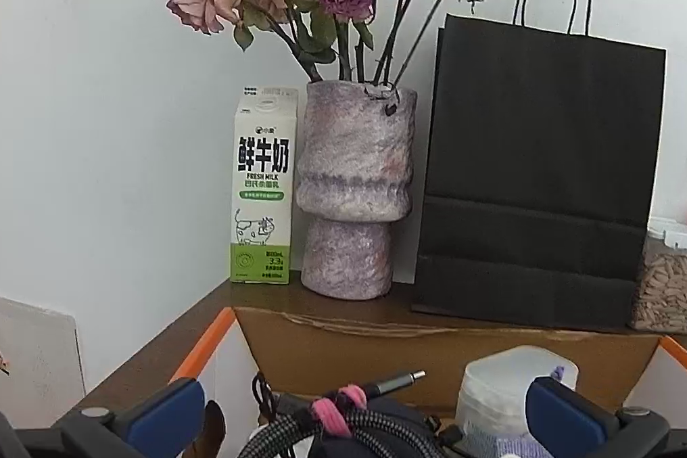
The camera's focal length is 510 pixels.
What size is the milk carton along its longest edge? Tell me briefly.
Approximately 0.238 meters.
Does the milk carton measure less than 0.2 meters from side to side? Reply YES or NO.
YES
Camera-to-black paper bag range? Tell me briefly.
0.509 meters, roughly.
